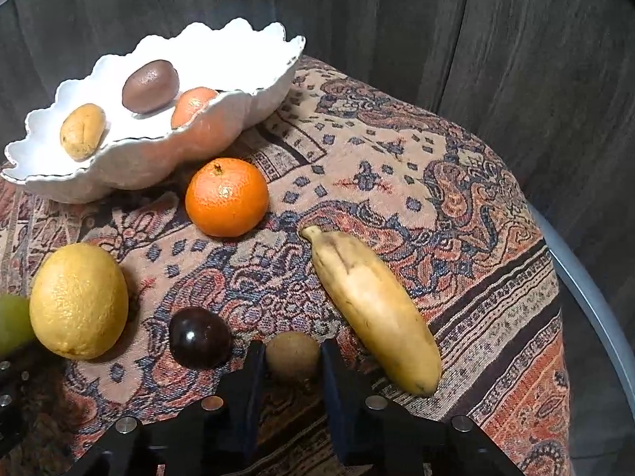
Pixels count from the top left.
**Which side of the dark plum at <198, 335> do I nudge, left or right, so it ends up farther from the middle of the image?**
right

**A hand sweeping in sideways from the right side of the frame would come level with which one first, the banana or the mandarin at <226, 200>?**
the banana

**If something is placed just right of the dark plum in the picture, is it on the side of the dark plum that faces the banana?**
yes

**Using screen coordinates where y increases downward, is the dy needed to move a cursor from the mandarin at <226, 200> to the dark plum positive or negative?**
positive

